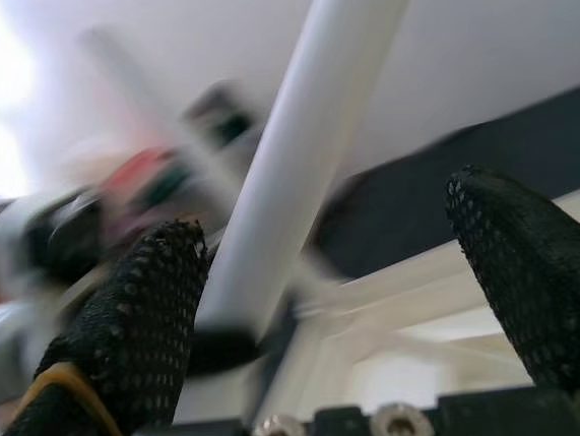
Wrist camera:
Q: What's the 3D distance pixel (290, 111) to pixel (329, 56)? Give it in centimeters. Just the number.
A: 2.7
Q: In the actual world, pixel (315, 57) is how far from pixel (56, 361)? Give it in centimeters. Just the number.
A: 12.7
Q: What's the camera depth reading for pixel (262, 204)? Give it in centimeters. Just the number.
A: 18.6
Q: Pixel (315, 57) or pixel (56, 361), farther from camera?
A: pixel (315, 57)
